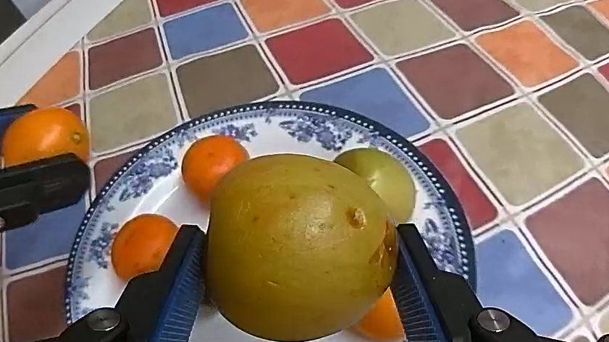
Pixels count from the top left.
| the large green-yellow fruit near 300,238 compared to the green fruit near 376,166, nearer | the large green-yellow fruit |
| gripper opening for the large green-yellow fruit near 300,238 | 0.048 m |
